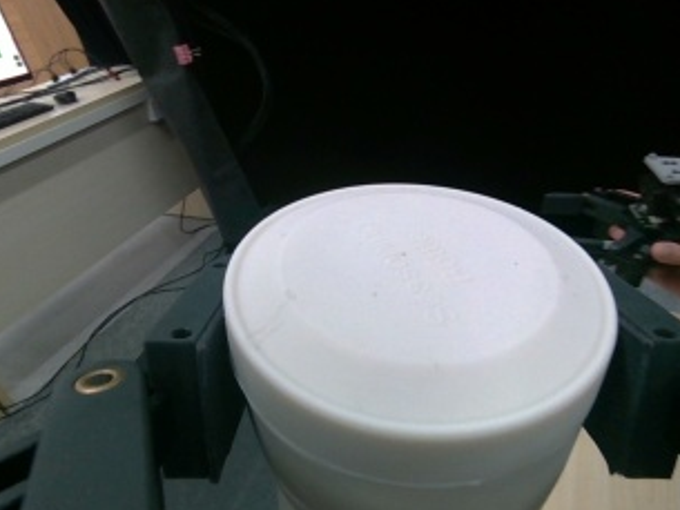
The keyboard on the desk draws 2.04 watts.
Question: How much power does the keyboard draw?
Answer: The keyboard draws 2.04 watts.

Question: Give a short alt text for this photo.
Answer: White container between dark gripper jaws

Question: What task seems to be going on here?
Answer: Gripping a white container

Question: Quick one: the surface at column 322, row 168 or the flat white lid at pixel column 420, row 281, which is farther out from the camera?
Answer: The surface at column 322, row 168.

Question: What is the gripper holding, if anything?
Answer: It is holding a round white container between its jaws.

